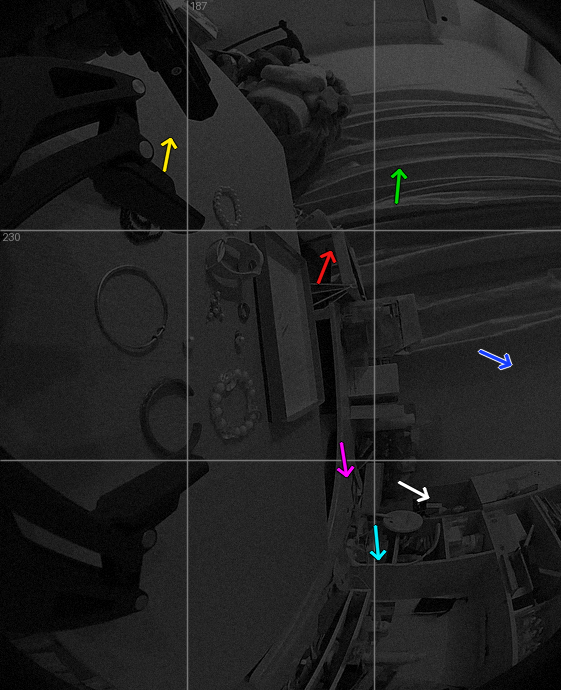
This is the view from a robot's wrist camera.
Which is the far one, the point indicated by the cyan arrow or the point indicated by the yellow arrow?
the point indicated by the cyan arrow
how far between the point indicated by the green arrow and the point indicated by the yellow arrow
about 1.256 m
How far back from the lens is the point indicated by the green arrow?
about 1.037 m
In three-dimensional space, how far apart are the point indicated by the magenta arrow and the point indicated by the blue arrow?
about 0.947 m
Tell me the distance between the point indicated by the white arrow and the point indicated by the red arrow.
about 1.281 m
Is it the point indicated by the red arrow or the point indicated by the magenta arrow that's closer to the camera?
the point indicated by the magenta arrow
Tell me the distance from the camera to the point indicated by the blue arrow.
about 0.922 m
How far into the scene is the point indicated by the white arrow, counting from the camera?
about 1.037 m
